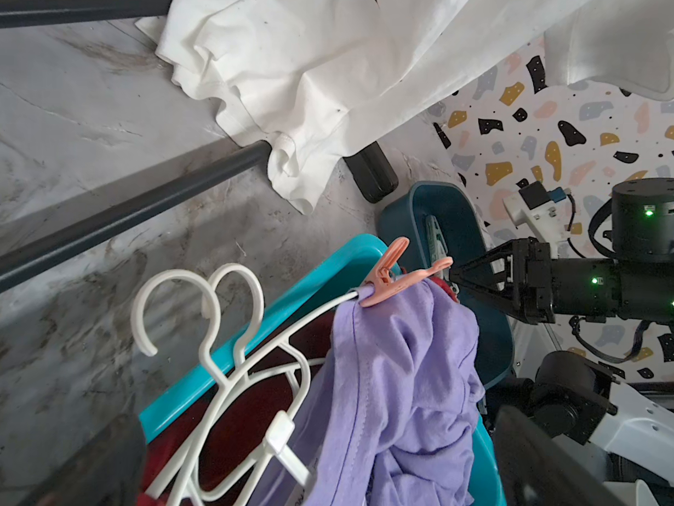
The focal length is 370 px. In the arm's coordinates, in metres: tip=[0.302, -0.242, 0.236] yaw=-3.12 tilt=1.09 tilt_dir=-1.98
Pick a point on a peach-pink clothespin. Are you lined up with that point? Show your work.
Peach-pink clothespin: at (389, 285)
Where the gripper would land if lowered vertically: (118, 424)
Offset right in the picture ≈ 0.133 m
Offset up in the picture ≈ 0.082 m
Picture right, in the arm's axes = (cos(yaw), sin(yaw)) = (cos(-3.12), sin(-3.12)) = (-1.000, -0.022)
Picture up, in the arm's axes = (-sin(yaw), cos(yaw)) = (0.022, -1.000)
Move = offset right × picture right + offset up × picture up = 0.133 × (-1.000, -0.022) + 0.082 × (0.022, -1.000) = (-0.131, -0.085) m
Goal = tip + move = (0.302, -0.242) + (-0.131, -0.085) = (0.171, -0.327) m
Length of the move = √((-0.131)² + (-0.085)²) = 0.156 m
Lined up (within 0.02 m)? 0.156 ≥ 0.02, so no
